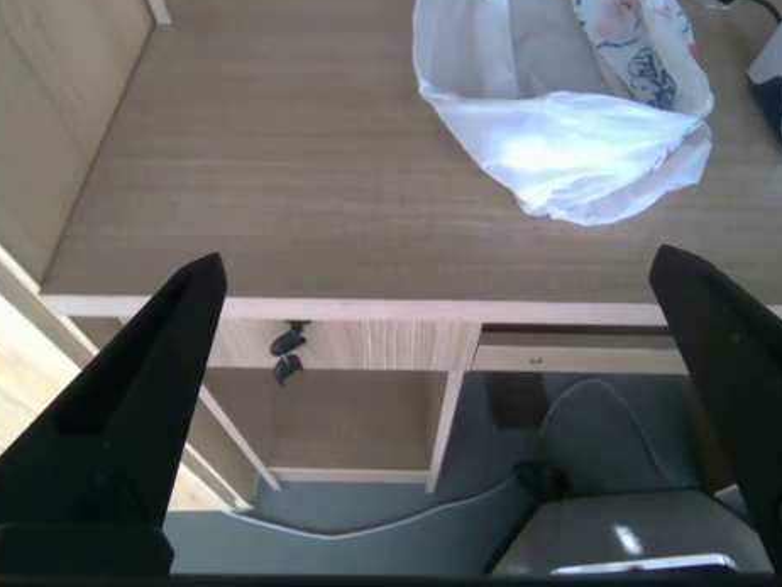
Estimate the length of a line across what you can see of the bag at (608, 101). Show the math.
True span ≈ 20.3 cm
Edges: (427, 101), (713, 101)
Apparent span = 713 - 427 = 286 px
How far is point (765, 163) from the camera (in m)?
0.46
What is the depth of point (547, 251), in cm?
40.6
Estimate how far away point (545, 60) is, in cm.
51.2
